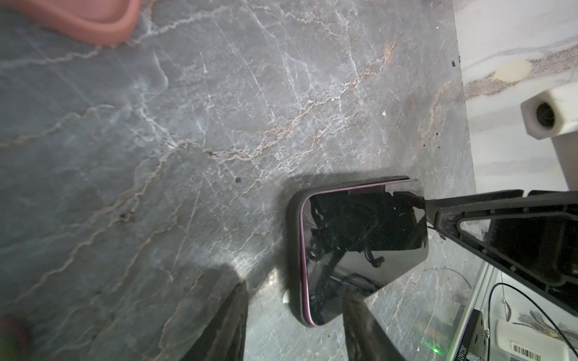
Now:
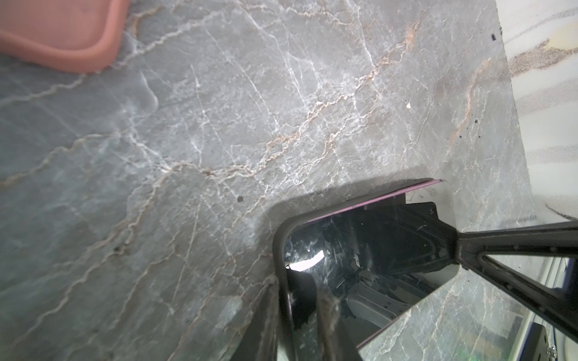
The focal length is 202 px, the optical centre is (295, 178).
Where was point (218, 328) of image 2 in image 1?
[213, 297]
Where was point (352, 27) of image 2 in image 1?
[341, 38]
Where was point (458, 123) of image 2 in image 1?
[423, 133]
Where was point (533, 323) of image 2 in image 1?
[473, 309]
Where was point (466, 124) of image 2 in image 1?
[429, 135]
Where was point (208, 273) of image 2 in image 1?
[206, 245]
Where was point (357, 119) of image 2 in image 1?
[341, 119]
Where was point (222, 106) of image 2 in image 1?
[226, 93]
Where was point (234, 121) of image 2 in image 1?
[236, 108]
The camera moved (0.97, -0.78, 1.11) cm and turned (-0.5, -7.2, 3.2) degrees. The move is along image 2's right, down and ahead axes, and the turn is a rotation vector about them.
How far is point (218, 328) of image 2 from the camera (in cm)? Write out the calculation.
In image 1: (213, 297)
Lens distortion: small, but non-square pixels can throw off triangulation
Depth by eye ≈ 8.6 cm
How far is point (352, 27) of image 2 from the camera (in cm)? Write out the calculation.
In image 1: (341, 38)
Lens distortion: small, but non-square pixels can throw off triangulation
Depth by eye ≈ 13.7 cm
